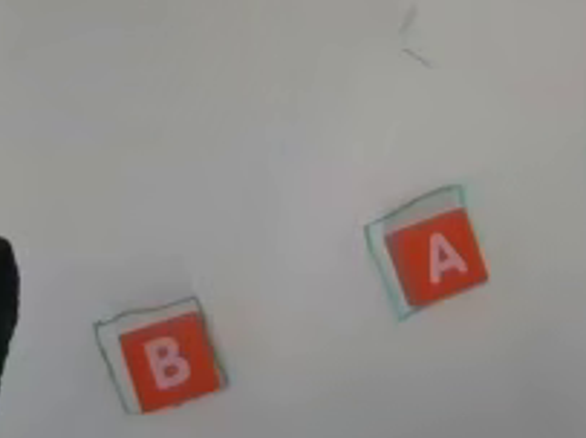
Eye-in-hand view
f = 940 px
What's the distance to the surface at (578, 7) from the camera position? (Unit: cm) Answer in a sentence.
In camera coordinates, the surface at (578, 7) has a depth of 39.0 cm.
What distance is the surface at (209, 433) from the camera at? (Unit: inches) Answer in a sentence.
The depth of the surface at (209, 433) is 13.6 in.
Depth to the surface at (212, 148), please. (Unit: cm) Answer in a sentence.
Relative to the camera, the surface at (212, 148) sits at a depth of 35.6 cm.
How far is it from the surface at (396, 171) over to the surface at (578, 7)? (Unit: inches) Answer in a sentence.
The real-world distance between the surface at (396, 171) and the surface at (578, 7) is approximately 4.1 in.
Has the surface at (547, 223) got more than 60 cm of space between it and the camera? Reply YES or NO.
NO
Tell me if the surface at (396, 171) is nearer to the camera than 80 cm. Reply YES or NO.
YES
